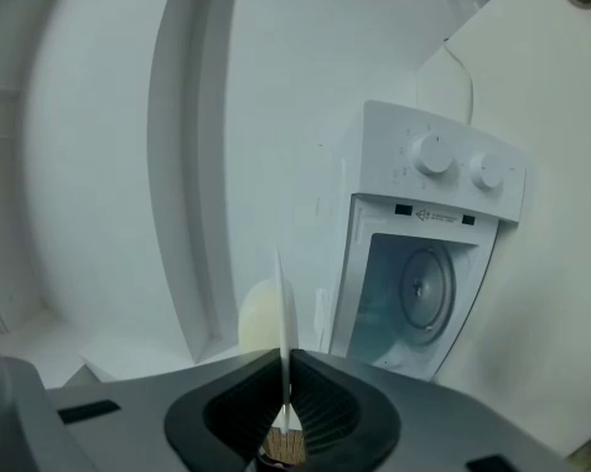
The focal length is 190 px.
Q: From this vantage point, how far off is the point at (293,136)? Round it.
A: It's about 0.50 metres away.
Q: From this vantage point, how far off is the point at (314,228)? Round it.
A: It's about 0.56 metres away.
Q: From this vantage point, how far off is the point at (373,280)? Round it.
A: It's about 0.51 metres away.
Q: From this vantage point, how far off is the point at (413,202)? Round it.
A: It's about 0.19 metres away.
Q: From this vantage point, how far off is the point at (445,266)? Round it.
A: It's about 0.28 metres away.
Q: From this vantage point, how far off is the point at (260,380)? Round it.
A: It's about 0.07 metres away.
